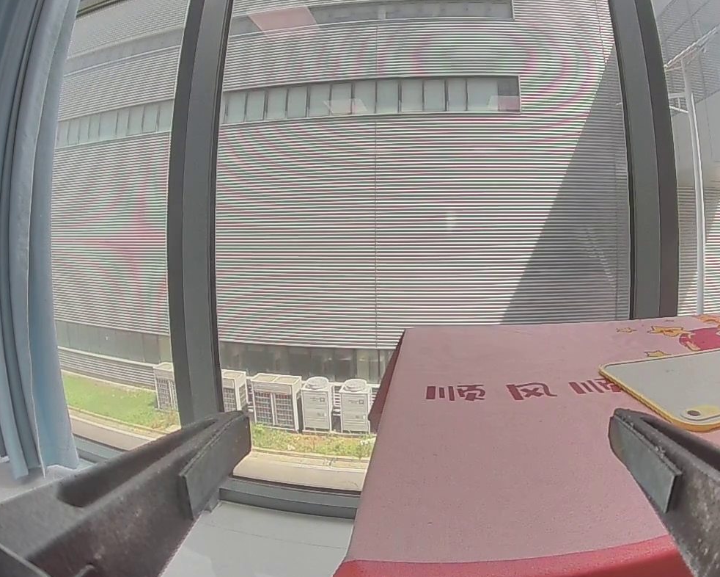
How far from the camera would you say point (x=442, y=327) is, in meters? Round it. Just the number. 0.73
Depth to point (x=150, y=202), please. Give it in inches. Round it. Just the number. 51
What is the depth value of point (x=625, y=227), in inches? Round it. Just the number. 41
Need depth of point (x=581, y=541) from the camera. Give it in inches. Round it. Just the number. 7
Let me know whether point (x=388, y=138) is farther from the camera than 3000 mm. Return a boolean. False
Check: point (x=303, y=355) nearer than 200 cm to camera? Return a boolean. True
